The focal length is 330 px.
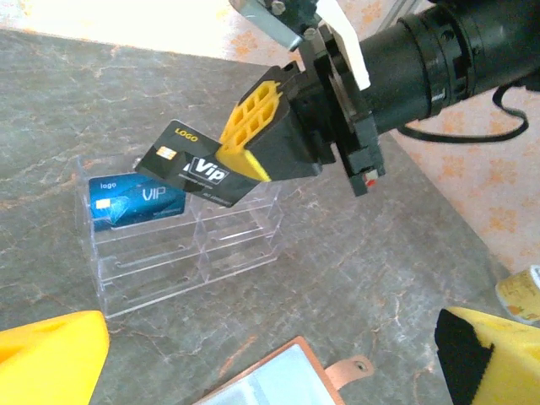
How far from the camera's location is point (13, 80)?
411mm

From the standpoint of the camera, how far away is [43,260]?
0.30 meters

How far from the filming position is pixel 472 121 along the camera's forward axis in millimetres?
673

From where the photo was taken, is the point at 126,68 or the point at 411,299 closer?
the point at 411,299

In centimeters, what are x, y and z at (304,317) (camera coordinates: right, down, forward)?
(4.3, 12.7, 36.9)

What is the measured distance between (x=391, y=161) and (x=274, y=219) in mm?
366

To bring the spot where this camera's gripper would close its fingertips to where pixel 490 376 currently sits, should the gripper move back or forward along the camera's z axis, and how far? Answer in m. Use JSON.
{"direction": "back", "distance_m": 0.022}

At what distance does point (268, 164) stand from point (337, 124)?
0.05m

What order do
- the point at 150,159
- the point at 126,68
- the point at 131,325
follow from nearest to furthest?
the point at 150,159 → the point at 131,325 → the point at 126,68

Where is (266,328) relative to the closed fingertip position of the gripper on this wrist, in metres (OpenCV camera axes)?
(-0.001, 0.095, 0.250)

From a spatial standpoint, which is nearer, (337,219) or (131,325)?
(131,325)

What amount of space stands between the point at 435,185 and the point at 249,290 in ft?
1.86

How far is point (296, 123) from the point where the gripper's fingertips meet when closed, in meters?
0.13

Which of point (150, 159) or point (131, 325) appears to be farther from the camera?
point (131, 325)

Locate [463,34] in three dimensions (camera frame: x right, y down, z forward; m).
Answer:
(0.100, -0.086, 0.167)

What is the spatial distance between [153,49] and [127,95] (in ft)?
0.52

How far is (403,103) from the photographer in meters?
0.18

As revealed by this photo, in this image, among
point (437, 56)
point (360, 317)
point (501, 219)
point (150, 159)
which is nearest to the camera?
point (437, 56)

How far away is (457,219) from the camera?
647mm

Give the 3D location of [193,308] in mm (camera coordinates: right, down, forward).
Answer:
(-71, 103, 326)

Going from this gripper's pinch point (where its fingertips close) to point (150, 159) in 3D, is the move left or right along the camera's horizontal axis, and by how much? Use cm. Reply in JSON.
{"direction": "left", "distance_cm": 7.9}

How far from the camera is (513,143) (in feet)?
2.03

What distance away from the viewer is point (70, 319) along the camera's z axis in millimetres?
85

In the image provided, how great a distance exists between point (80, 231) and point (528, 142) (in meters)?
0.73

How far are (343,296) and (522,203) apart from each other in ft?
1.48

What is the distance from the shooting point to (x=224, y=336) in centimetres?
32.1

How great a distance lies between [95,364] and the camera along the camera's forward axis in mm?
91
